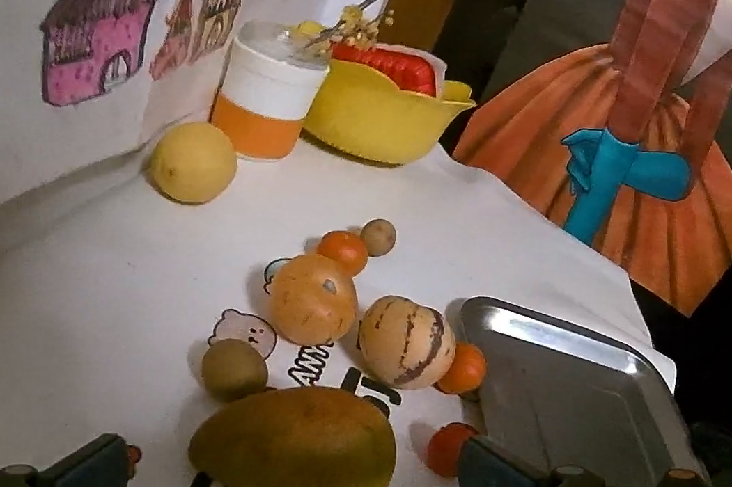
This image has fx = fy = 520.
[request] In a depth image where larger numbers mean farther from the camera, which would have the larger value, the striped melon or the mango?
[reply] the striped melon
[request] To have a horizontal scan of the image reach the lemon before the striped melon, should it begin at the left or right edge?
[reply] left
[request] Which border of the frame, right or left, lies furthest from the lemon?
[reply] right
